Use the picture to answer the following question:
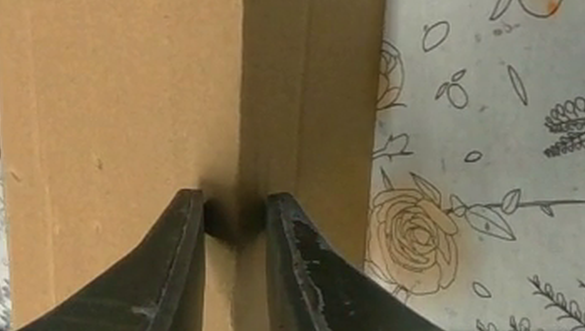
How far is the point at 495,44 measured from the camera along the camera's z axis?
5.88 inches

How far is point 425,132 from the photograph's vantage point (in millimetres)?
167

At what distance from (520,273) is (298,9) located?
0.072m

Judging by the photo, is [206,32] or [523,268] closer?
[206,32]

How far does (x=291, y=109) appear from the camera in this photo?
5.87 inches

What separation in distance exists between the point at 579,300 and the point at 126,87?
10.1 centimetres

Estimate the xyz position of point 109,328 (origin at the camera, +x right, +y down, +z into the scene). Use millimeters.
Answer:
(-20, 18, 79)

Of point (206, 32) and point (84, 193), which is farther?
point (84, 193)

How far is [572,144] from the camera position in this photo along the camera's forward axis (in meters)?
0.142

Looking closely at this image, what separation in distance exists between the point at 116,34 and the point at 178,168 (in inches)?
1.23

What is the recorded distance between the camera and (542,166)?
14.8 cm

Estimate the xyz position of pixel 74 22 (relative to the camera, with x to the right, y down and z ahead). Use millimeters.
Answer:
(-48, -32, 156)

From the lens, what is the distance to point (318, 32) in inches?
5.88

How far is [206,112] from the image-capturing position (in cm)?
14.1

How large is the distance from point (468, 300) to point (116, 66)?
0.308 feet

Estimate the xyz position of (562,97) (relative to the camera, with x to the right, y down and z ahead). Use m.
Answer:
(0.052, -0.013, 0.142)

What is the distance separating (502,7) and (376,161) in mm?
50

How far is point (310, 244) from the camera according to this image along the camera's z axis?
11.4cm

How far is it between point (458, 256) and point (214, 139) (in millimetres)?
64

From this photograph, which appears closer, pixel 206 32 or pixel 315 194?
pixel 206 32

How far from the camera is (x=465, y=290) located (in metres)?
0.168
